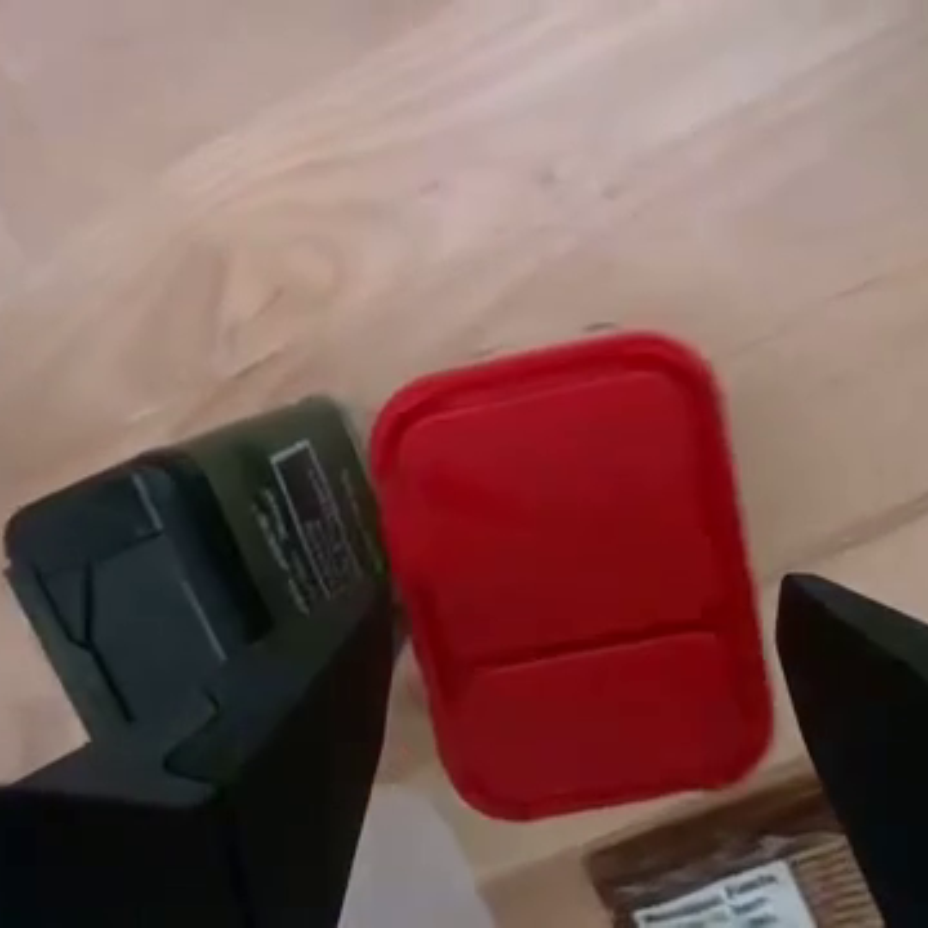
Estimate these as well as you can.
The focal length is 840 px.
Judging by depth from the camera, is the dark box at column 186, row 558 closer or farther than the brown packet at column 717, row 875?
A: closer
B: farther
=> A
What's the sideways direction that gets the gripper in line with the dark box at column 186, row 558?
A: right
B: left
=> B
Direction in the image for moving the dark box at column 186, row 558 to the brown packet at column 717, row 875? Pick up or down.
A: up
B: down
=> B
Relative to the red square box at column 568, row 558, where is the brown packet at column 717, row 875 along the camera's left/right, up/down and forward/back axes?
A: 0.04 m right, 0.09 m up, 0.09 m forward
B: 0.04 m left, 0.09 m down, 0.09 m forward
C: 0.04 m right, 0.09 m down, 0.09 m forward
D: 0.04 m left, 0.09 m up, 0.09 m forward
=> C
